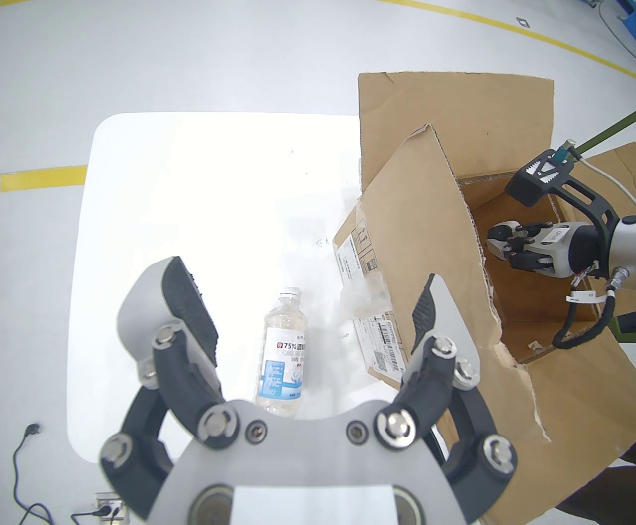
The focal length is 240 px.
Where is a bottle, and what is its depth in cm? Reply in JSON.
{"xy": [279, 382], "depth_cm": 30.5}
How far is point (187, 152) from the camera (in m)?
0.433
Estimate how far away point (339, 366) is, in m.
0.385
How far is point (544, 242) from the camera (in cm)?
26.6
